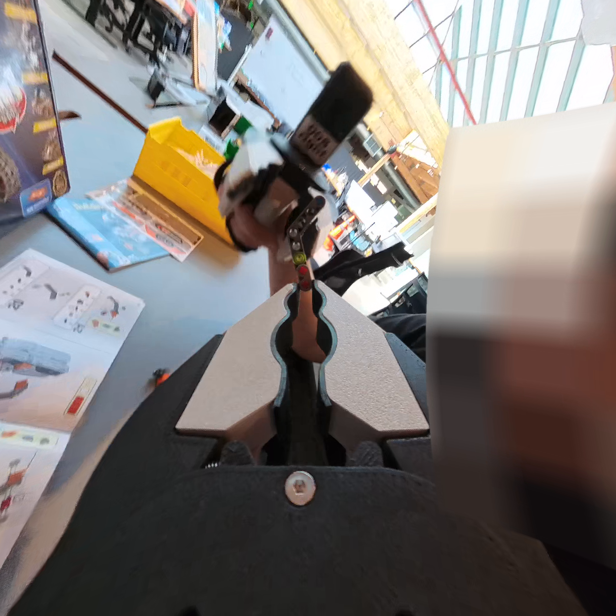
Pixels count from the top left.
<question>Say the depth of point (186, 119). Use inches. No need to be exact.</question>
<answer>40</answer>
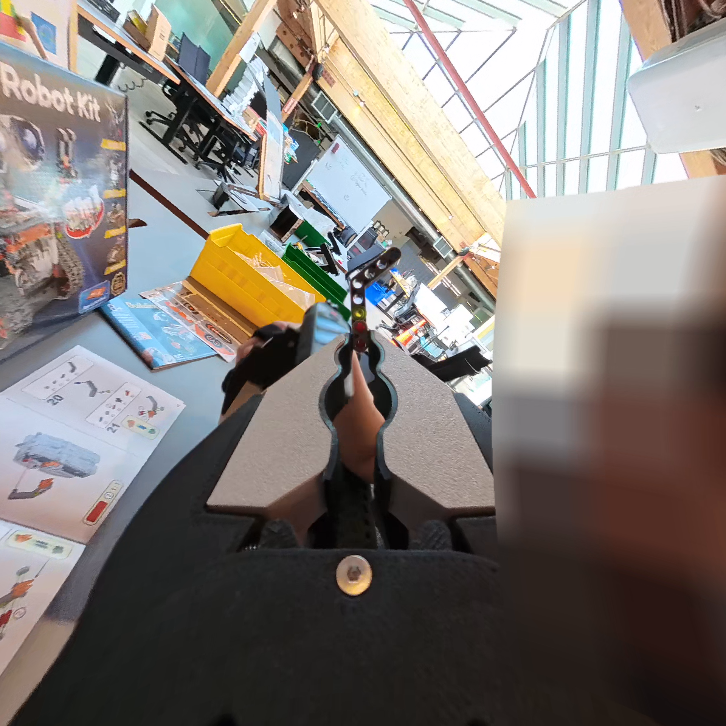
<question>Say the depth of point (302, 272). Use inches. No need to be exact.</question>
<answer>36</answer>
